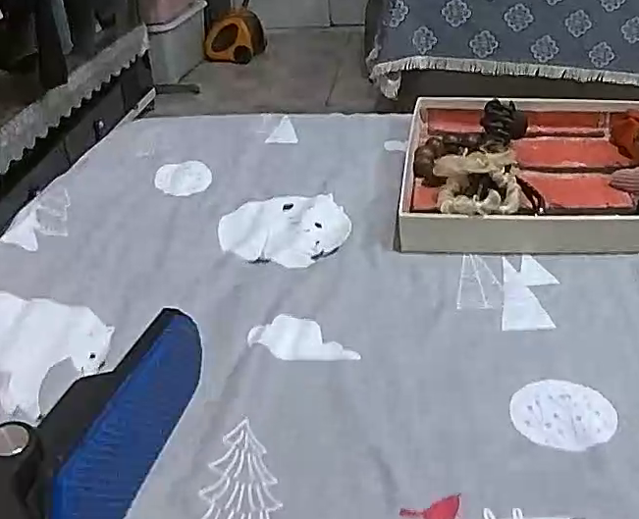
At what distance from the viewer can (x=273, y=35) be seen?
3546 mm

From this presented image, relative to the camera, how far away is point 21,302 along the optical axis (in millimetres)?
435

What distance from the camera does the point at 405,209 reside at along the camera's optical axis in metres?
0.462

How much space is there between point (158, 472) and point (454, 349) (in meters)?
0.195

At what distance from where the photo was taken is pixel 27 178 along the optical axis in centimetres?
181.0

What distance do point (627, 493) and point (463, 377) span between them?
0.122 metres

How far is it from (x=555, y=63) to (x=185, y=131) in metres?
1.310

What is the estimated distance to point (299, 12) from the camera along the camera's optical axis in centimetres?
355.3

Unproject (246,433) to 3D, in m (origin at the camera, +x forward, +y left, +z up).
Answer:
(0.338, 0.044, -0.100)

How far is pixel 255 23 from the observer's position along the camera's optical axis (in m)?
3.224

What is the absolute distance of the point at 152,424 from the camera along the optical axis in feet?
0.329

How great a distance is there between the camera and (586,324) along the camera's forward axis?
37.5 cm

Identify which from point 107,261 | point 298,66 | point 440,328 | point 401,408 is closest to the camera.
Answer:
point 401,408

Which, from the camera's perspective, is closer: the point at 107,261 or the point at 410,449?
the point at 410,449

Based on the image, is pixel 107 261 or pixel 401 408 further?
pixel 107 261

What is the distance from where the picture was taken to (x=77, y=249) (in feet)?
1.608

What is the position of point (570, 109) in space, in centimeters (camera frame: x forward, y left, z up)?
(60.1, -27.0, 15.9)

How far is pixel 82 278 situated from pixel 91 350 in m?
0.085

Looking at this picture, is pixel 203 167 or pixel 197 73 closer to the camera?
pixel 203 167

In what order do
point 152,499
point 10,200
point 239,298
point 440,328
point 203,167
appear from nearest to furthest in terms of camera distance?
point 152,499 → point 440,328 → point 239,298 → point 203,167 → point 10,200

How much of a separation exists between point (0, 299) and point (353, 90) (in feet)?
8.148

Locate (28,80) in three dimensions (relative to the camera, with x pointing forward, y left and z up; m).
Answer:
(1.948, 1.074, 0.576)

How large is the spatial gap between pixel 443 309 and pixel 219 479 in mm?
190
